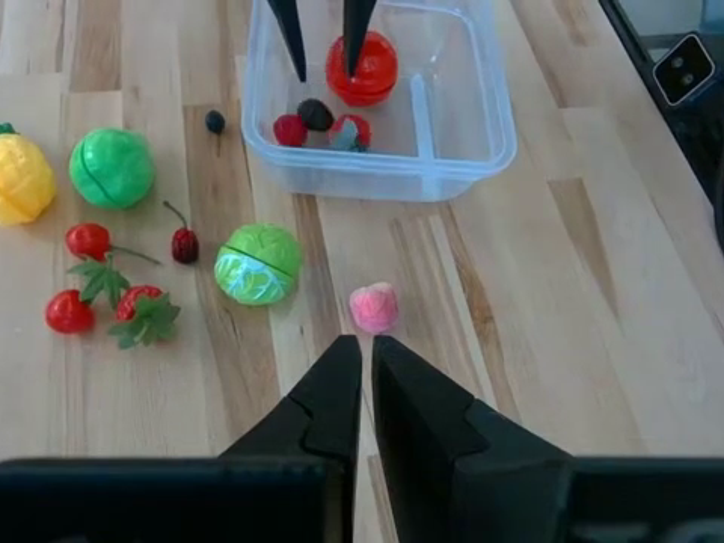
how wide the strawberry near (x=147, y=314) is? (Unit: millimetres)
35
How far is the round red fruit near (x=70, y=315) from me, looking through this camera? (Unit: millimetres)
284
